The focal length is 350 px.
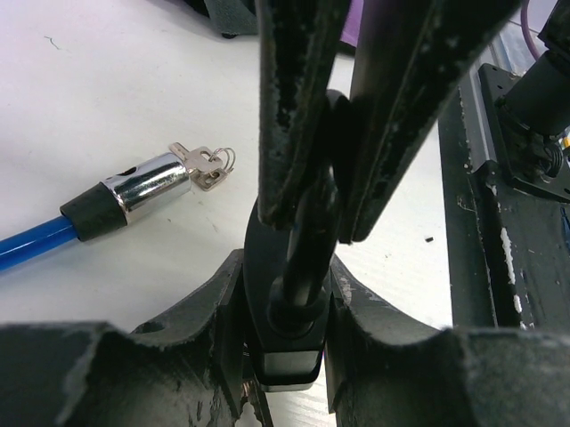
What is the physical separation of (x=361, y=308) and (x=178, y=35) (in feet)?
0.955

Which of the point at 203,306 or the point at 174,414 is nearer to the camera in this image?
the point at 174,414

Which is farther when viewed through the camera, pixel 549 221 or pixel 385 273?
pixel 549 221

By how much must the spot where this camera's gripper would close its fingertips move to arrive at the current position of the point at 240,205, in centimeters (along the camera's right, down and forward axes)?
(-2.8, -2.4, 5.9)

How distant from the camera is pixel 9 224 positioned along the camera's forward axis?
166 millimetres

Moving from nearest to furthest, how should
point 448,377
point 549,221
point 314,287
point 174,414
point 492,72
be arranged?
point 448,377, point 174,414, point 314,287, point 549,221, point 492,72

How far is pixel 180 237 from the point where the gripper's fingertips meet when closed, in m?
0.068

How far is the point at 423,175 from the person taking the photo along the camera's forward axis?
0.890 feet

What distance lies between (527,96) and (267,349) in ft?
1.129

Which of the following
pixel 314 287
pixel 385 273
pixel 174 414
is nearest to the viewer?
pixel 174 414

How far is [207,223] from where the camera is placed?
195 mm

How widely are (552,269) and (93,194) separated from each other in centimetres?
29.6

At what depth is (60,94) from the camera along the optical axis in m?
0.220

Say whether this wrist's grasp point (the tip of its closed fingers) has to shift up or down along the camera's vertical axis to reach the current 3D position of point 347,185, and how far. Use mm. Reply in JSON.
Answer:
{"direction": "up", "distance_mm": 24}

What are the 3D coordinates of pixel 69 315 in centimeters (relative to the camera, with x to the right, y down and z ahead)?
(-9.7, 4.5, 15.1)

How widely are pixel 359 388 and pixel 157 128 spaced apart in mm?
206

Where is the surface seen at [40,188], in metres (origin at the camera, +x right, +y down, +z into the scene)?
(-0.131, -0.013, 0.181)

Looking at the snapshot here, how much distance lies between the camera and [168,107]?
0.786ft

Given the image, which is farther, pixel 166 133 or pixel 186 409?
pixel 166 133

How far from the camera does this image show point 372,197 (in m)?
0.055

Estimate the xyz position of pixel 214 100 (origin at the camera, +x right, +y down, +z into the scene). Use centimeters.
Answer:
(-5.6, -8.4, 25.6)

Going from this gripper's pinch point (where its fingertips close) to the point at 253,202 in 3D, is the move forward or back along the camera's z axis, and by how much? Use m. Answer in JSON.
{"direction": "forward", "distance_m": 0.063}

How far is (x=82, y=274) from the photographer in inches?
6.36

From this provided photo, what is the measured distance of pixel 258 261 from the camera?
108mm

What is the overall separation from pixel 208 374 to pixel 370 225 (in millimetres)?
47

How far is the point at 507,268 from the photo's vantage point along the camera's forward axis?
0.777 feet

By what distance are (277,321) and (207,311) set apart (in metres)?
0.022
